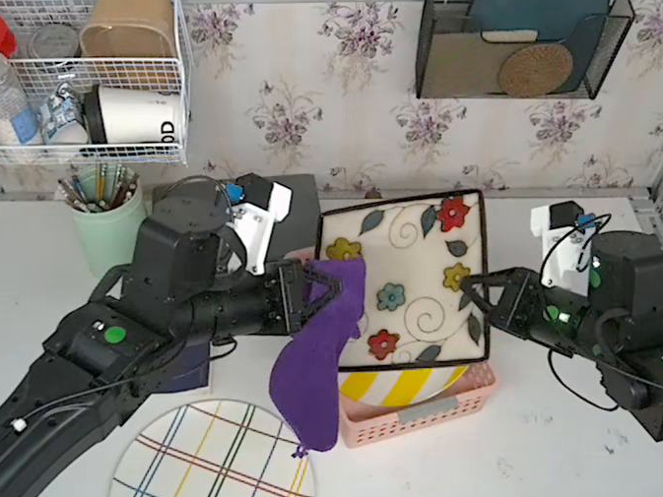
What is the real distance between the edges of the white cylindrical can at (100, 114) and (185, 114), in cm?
11.2
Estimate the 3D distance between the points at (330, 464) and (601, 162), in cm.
71.8
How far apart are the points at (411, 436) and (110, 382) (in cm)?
54.5
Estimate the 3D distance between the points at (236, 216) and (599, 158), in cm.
82.7
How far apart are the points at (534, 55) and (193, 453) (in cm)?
69.5
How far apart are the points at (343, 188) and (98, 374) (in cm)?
81.7
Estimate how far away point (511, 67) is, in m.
0.99
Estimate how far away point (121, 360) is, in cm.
51.2
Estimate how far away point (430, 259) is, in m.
0.85
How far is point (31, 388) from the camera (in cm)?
49.4
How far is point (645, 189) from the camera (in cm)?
127.9
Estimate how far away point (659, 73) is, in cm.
110.2
